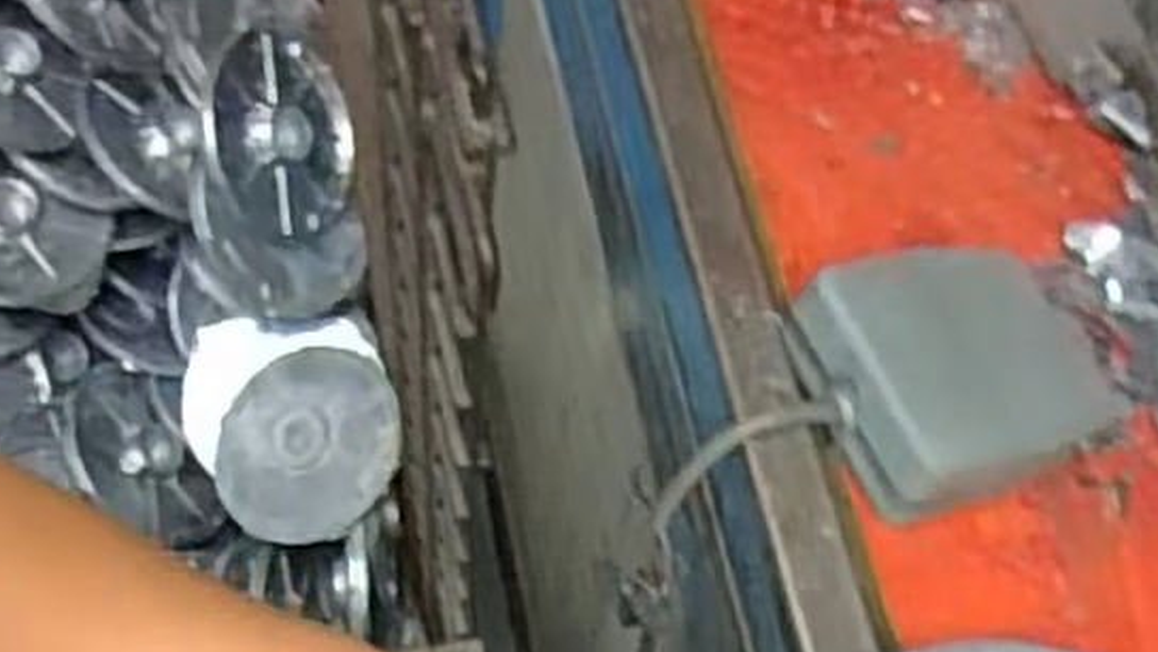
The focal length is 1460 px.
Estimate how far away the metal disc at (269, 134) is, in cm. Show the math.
Edge pixels: (249, 28), (319, 238)
Real span ≈ 14.9 cm
Span in the image = √((319 − 249)² + (238 − 28)²) = 221 px
Depth = focal length × real span / span in the image = 1460 × 14.9 / 221 = 98.4 cm
